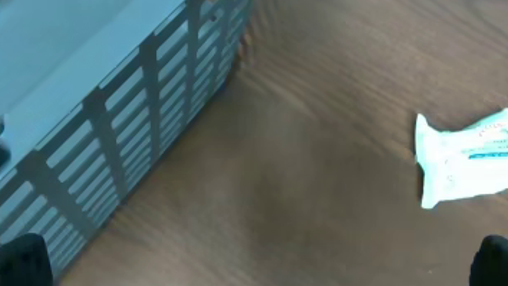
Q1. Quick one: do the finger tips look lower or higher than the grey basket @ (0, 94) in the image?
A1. lower

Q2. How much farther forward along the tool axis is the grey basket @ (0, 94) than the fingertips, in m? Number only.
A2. 0.310

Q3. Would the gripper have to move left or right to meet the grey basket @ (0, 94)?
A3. left

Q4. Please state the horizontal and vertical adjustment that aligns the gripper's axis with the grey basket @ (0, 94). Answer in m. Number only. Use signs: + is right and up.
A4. [-0.235, -0.111]

